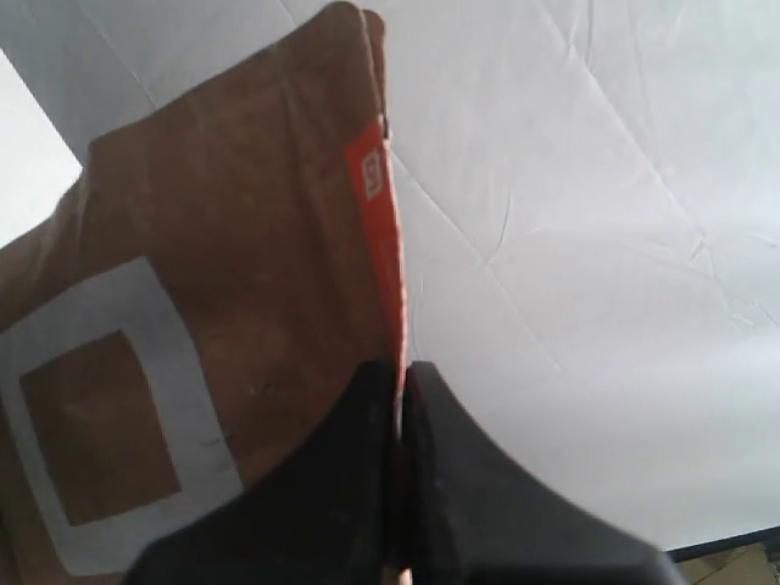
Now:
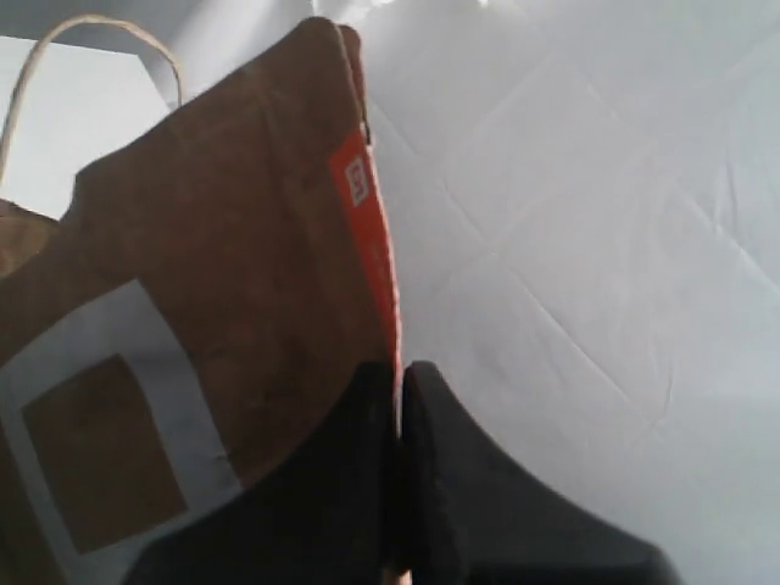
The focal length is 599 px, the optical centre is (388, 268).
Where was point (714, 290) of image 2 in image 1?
[556, 122]
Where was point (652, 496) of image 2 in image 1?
[479, 330]
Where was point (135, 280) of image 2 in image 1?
moved
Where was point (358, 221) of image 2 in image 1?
moved
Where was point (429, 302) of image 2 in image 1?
hidden
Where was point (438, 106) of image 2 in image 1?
out of view
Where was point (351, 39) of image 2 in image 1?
moved
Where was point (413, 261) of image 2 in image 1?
hidden
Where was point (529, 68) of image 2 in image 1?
out of view
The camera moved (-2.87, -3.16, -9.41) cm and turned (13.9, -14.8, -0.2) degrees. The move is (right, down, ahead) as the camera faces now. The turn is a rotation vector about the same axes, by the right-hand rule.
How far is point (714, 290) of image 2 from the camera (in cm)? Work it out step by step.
In image 1: (556, 122)
Lens distortion: small
Without the rotation = (556, 122) rotated by (-13.9, 14.8, 0.2) degrees = (733, 264)
Parallax in y = 264 − 290 = -26 px
Pixels from centre = 264 − 268 = -4 px
Depth = (focal length × move down − pixels from centre × move ahead) ÷ parallax = (599 × (-3.16) − (-4) × (-9.41)) ÷ (-26) = (-1892.84 − 37.64) ÷ (-26) = -1930.48 ÷ (-26) = 74.2 cm
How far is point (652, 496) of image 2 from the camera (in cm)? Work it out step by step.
In image 1: (479, 330)
Lens distortion: small
Without the rotation = (479, 330) rotated by (-13.9, 14.8, 0.2) degrees = (659, 497)
Parallax in x = 659 − 652 = 7 px, too small to triangulate
Depth ≈ 86.3 cm
